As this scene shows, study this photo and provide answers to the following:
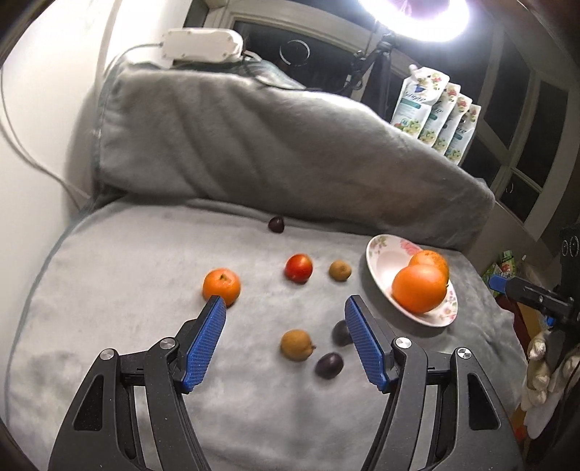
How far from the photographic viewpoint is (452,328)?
257mm

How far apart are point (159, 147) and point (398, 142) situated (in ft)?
1.129

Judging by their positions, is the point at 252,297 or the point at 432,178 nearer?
the point at 252,297

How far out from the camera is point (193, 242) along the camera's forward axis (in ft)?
0.851

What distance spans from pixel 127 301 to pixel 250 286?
13.3 cm

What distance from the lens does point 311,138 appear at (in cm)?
26.2

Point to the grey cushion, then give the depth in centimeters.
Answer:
[108, 290], 17.0 centimeters

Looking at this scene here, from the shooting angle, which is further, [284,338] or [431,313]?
[431,313]

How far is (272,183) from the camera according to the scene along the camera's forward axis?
30.1 centimetres

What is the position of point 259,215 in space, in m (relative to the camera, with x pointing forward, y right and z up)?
(0.337, -0.040, 0.040)

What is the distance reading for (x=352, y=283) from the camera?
283 mm

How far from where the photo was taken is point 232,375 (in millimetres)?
157

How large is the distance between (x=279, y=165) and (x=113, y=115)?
0.245 m

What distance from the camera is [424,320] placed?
23.0cm

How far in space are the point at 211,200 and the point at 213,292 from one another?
17.1 centimetres

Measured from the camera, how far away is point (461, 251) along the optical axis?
47.9 cm

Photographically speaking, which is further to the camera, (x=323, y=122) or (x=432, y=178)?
(x=432, y=178)

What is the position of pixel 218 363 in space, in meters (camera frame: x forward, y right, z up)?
(0.161, -0.056, -0.103)
